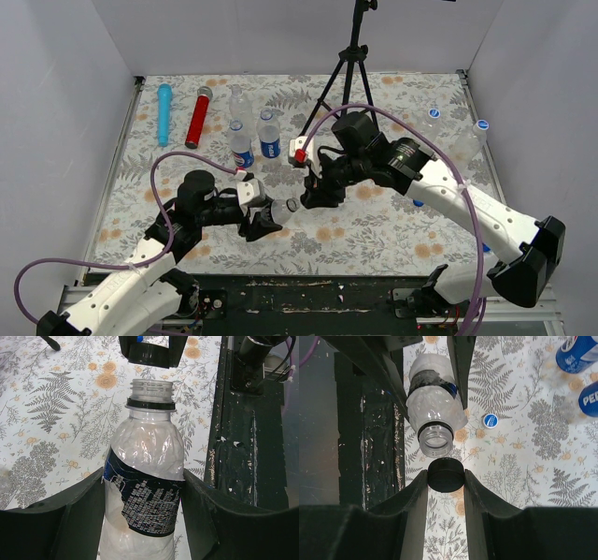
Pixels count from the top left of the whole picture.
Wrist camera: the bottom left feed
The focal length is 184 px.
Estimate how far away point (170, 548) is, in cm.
12.9
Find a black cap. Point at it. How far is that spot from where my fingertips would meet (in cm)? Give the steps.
Where the fingertips would meet: at (144, 472), depth ≈ 14.9 cm
Black cap: at (148, 355), depth ≈ 11.4 cm
Forward = object depth - fingertip depth = 11.4 - 14.9 = -3.5 cm
Right of the fingertips ≈ 0.3 cm
Down from the fingertips ≈ -7.7 cm
Distance = √(forward² + right² + down²) = √((-3.5)² + 0.3² + (-7.7)²) = 8.5 cm
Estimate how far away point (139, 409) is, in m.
0.10
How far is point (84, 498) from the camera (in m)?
0.09
